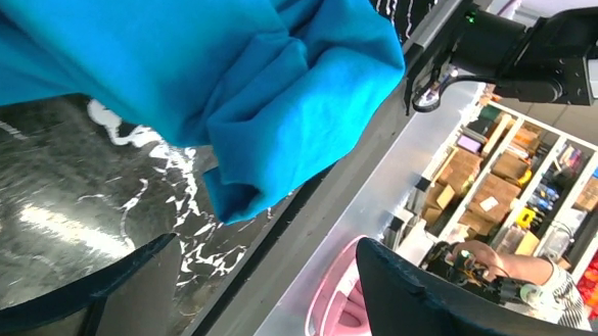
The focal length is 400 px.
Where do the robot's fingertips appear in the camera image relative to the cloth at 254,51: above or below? below
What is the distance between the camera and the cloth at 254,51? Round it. roughly 0.16 meters
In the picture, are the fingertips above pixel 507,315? yes
